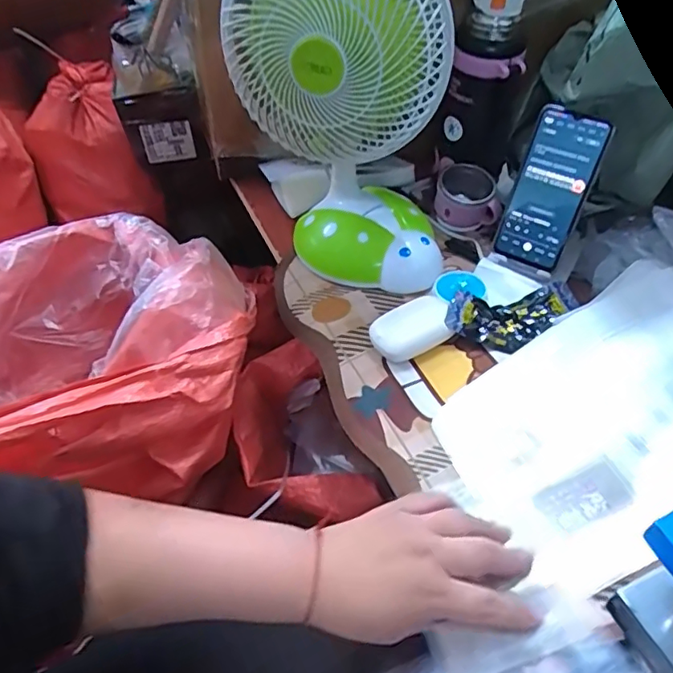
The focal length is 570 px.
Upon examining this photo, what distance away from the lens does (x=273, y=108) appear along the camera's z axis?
556 millimetres

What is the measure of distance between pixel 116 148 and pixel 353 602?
0.787m

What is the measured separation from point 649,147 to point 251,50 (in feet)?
1.280

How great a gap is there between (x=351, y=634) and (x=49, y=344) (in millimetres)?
457

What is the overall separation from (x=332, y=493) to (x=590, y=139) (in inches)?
17.61

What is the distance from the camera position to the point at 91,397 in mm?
481

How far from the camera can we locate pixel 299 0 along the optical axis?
46.8 centimetres

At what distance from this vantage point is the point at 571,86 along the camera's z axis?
565 mm

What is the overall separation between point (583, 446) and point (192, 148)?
0.686 metres

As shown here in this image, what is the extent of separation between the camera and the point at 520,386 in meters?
0.527

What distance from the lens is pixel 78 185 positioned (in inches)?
38.85

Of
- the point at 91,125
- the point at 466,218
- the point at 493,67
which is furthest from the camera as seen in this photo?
the point at 91,125

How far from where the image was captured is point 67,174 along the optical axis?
0.969 m

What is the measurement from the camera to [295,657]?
21.70 inches

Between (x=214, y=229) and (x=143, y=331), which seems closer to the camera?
(x=143, y=331)

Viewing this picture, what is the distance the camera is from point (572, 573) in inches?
16.47

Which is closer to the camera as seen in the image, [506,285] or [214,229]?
[506,285]

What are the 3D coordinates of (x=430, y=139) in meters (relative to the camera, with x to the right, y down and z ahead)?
(0.126, -0.263, 0.757)

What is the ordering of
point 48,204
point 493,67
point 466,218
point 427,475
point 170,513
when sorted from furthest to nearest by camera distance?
point 48,204
point 466,218
point 493,67
point 427,475
point 170,513

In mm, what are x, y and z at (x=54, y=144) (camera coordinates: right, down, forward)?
(-453, -307, 912)

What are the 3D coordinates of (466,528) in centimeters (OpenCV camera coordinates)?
(9.3, 13.8, 40.9)

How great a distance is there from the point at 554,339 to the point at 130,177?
2.375 feet

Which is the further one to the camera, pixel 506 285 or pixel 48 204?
pixel 48 204
